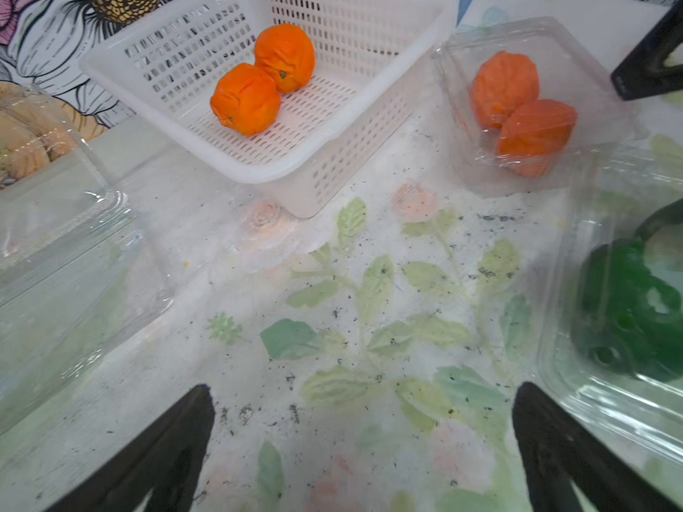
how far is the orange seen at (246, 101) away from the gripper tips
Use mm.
The fingertips are 327 millimetres from the orange seen at (246, 101).
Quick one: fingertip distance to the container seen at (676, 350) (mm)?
Around 170 millimetres to the container seen at (676, 350).
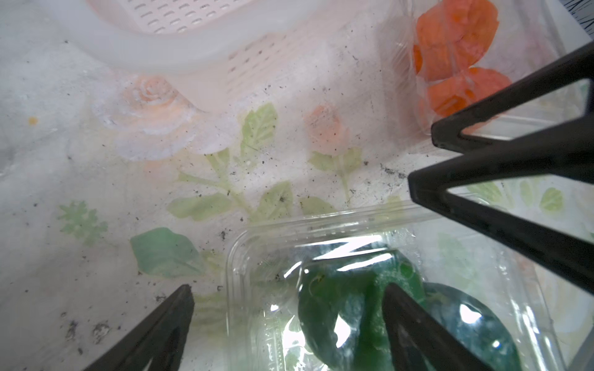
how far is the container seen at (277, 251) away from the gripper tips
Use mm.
The fingertips are 64 millimetres from the container seen at (277, 251).
